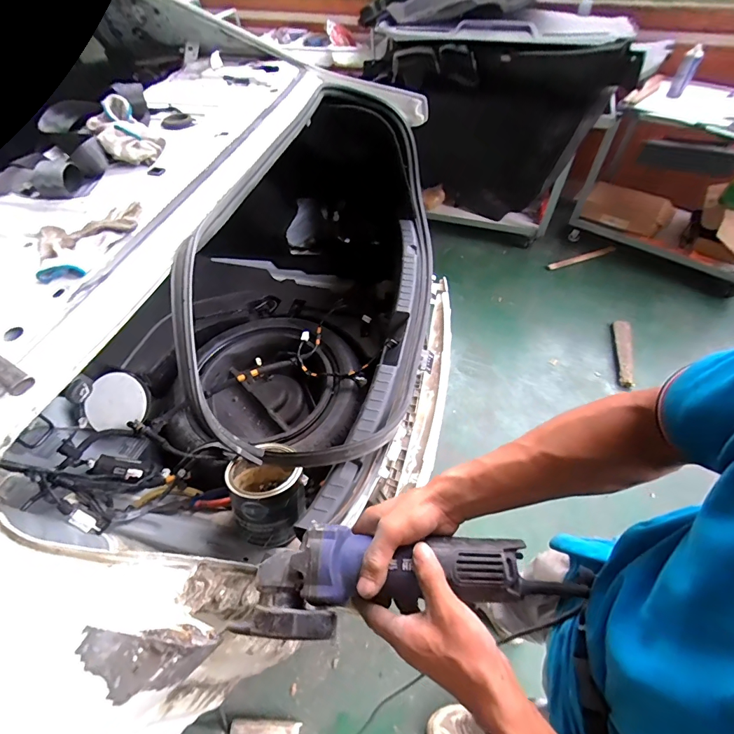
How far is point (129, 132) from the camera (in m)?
0.728
